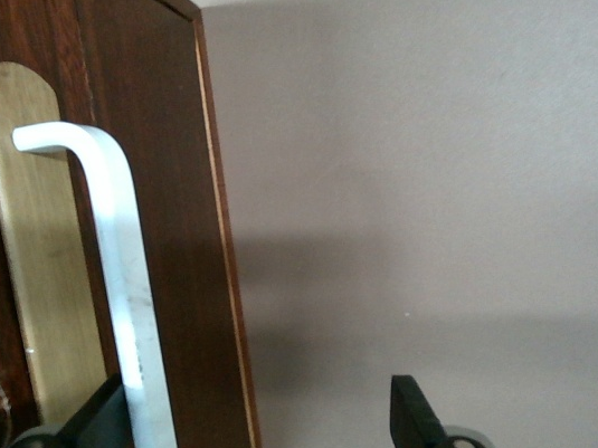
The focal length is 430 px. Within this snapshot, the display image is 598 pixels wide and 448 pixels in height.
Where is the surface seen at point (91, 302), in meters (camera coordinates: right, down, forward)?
(-0.077, 0.029, 0.157)

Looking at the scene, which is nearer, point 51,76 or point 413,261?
point 51,76

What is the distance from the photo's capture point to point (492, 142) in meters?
0.239

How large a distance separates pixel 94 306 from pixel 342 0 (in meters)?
0.211

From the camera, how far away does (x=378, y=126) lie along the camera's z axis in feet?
0.836

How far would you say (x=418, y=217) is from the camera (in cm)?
25.4

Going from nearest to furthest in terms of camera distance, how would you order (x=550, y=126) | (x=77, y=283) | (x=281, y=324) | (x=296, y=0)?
1. (x=77, y=283)
2. (x=550, y=126)
3. (x=296, y=0)
4. (x=281, y=324)

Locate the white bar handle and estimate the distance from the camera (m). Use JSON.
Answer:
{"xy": [122, 274], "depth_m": 0.127}

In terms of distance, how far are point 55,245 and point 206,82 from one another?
166 mm

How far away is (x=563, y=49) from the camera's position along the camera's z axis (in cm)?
22.5

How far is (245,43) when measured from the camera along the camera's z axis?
10.69 inches

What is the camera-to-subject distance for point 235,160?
0.282m

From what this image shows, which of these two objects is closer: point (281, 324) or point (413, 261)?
point (413, 261)

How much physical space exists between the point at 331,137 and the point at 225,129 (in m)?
0.071

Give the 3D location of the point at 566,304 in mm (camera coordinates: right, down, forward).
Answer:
(146, 44, 237)

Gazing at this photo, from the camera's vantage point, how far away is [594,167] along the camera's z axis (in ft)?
0.743

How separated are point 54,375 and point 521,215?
9.13 inches

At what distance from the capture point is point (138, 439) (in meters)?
0.131

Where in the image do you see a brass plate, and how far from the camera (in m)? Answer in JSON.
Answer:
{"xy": [31, 241], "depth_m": 0.134}
